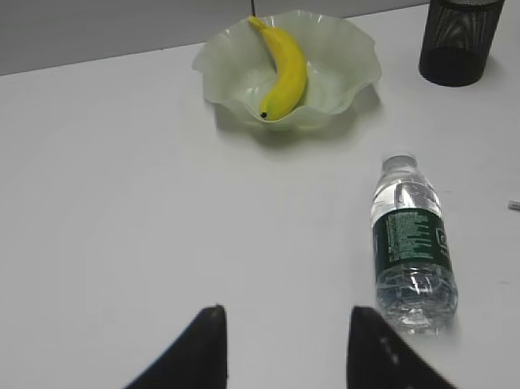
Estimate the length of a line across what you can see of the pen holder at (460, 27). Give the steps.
Real span: about 7.3 cm
Opposite edges: (425, 32), (491, 43)
Apparent span = sqrt((491 - 425)^2 + (43 - 32)^2) = 67 px
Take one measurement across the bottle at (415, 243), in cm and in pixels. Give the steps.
Real span: about 5.4 cm
Opposite edges: (374, 246), (446, 241)
Apparent span = sqrt((446 - 374)^2 + (246 - 241)^2) = 72 px
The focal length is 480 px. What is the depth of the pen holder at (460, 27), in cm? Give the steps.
Distance = focal length * real span / apparent span = 480 * 7.3 / 67 = 52.3 cm
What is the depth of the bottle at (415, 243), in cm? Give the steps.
Distance = focal length * real span / apparent span = 480 * 5.4 / 72 = 36.0 cm
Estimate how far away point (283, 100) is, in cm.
51.7
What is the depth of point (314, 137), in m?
0.537
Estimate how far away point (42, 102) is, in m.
0.617
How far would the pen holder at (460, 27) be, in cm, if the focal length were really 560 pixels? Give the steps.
Distance = focal length * real span / apparent span = 560 * 7.3 / 67 = 61.0 cm
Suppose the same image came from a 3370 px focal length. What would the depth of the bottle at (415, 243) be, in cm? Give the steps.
Distance = focal length * real span / apparent span = 3370 * 5.4 / 72 = 252.8 cm
